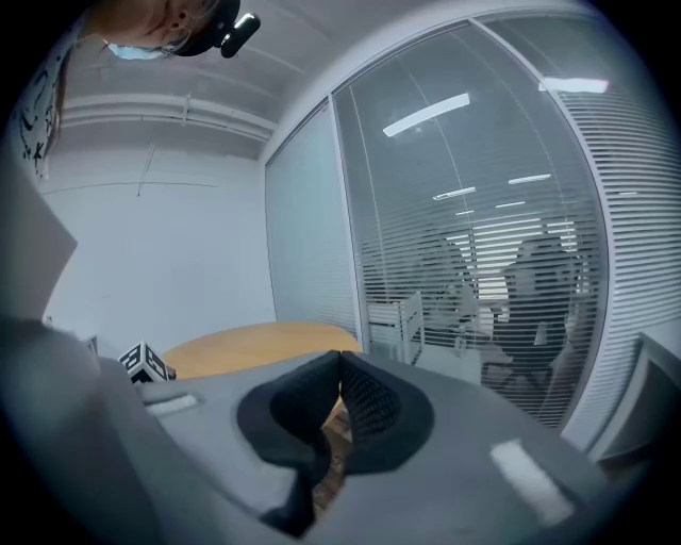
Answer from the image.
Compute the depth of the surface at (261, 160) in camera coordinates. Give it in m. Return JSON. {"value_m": 1.68}
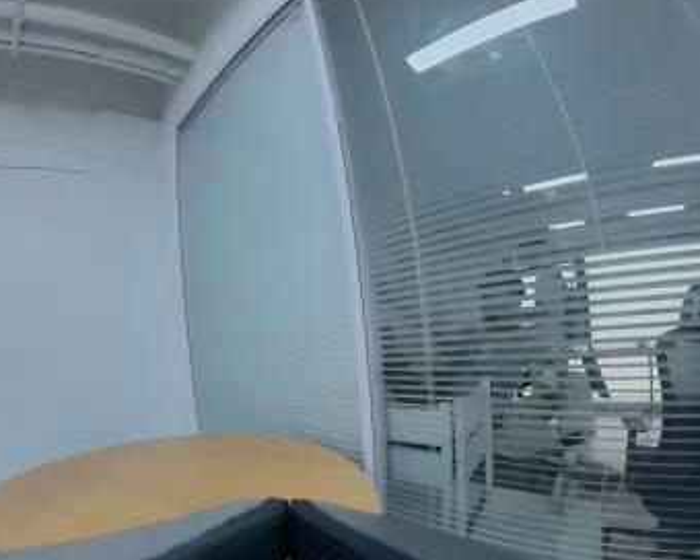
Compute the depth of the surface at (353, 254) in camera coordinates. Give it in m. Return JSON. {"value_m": 0.86}
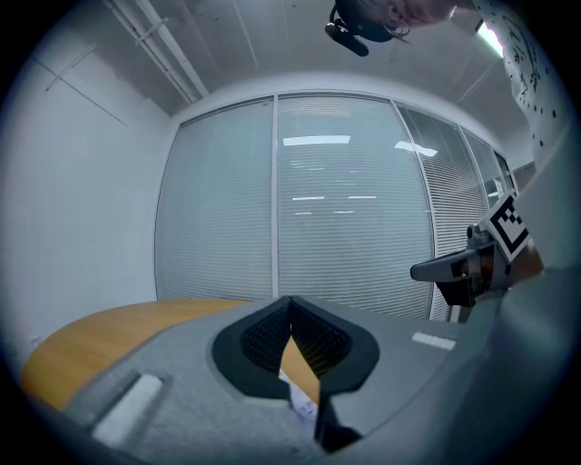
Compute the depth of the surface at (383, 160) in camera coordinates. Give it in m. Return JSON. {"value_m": 0.80}
